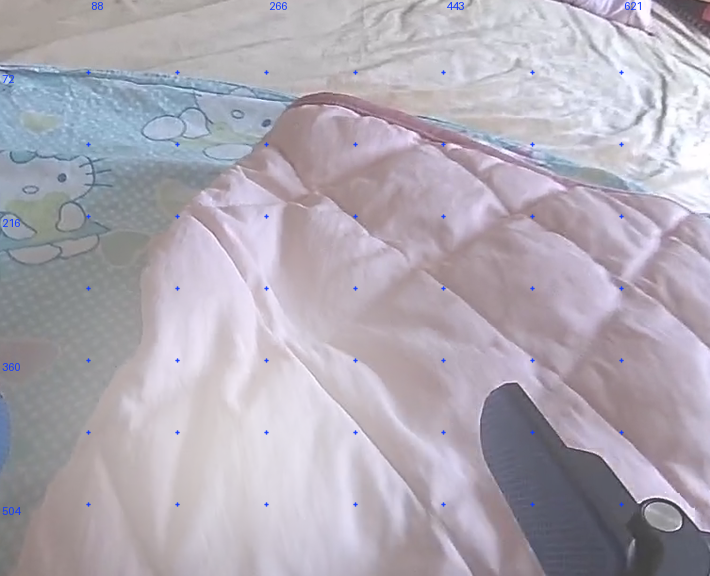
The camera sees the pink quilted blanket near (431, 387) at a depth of nineteen centimetres.
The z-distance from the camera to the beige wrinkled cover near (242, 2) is sixty-one centimetres.
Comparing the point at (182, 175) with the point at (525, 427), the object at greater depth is the point at (182, 175).
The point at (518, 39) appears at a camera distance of seventy-five centimetres.
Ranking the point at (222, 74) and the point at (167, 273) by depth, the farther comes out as the point at (222, 74).
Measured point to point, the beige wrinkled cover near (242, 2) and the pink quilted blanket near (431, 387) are fifty-eight centimetres apart.
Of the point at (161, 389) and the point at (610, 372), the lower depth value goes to the point at (161, 389).
